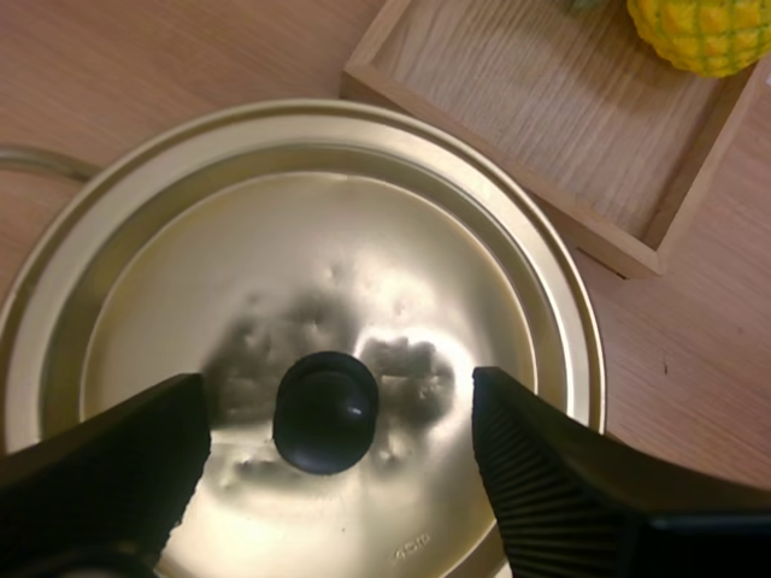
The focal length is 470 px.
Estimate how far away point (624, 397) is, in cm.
22.3
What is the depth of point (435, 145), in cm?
13.7
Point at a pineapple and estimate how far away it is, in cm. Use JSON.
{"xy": [707, 36], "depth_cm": 18.2}
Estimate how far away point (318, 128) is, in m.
0.13
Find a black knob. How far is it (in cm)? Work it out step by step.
Position in the image: (325, 418)
Endpoints: (317, 474), (334, 352)
Size in the image = √((334 − 317)² + (474 − 352)²) = 123 px
Physical size ≈ 3.1 cm
Depth = focal length × physical size ÷ size in the image = 470 × 3.1 ÷ 123 = 11.8 cm
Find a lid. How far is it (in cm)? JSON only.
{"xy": [271, 234], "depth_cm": 13.3}
